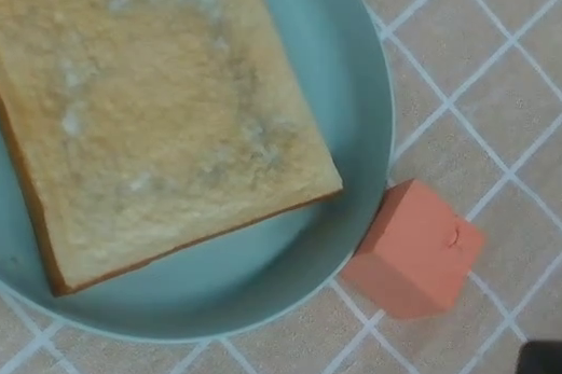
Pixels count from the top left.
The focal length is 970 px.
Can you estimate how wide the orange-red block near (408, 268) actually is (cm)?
About 3.9 centimeters
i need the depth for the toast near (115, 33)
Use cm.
About 34.3 centimeters
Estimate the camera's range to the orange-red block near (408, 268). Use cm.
About 34.0 centimeters
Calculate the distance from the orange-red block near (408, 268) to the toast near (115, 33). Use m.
About 0.132 meters
